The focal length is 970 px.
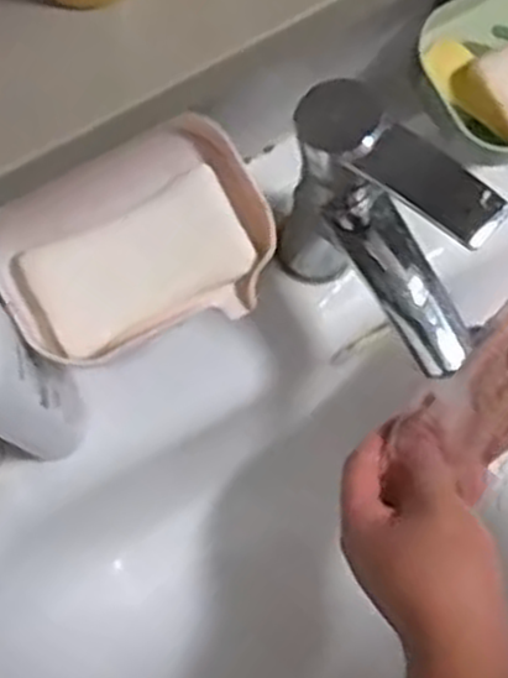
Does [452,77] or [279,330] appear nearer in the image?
[452,77]

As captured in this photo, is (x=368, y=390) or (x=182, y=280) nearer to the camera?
(x=182, y=280)

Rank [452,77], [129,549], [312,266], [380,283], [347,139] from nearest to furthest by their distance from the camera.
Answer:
[347,139]
[380,283]
[452,77]
[312,266]
[129,549]

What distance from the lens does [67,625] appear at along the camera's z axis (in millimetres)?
639

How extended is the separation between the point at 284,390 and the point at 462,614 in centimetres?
20.2

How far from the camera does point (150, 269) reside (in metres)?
0.470

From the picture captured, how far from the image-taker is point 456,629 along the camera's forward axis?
0.476 m

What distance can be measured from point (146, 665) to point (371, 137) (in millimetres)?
393

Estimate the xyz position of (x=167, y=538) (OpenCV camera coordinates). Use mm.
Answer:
(-62, 142, 695)

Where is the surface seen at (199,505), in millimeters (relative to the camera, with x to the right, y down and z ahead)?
(-40, 121, 710)

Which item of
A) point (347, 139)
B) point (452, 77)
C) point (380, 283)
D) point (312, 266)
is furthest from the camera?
point (312, 266)

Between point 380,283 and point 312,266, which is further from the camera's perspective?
point 312,266

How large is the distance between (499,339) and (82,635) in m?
0.331

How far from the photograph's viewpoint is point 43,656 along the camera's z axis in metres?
0.620

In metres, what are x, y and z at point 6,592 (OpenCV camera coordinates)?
(-0.158, 0.162, 0.622)

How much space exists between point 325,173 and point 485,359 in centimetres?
16.0

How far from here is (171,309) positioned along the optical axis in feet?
1.547

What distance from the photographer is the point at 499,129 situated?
54.4 cm

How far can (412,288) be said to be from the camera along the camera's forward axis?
50.1 centimetres

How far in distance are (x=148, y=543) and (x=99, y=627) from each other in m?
0.067

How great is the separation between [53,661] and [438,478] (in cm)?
27.3

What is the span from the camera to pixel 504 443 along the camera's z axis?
563 millimetres

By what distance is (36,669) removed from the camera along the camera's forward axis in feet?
2.011
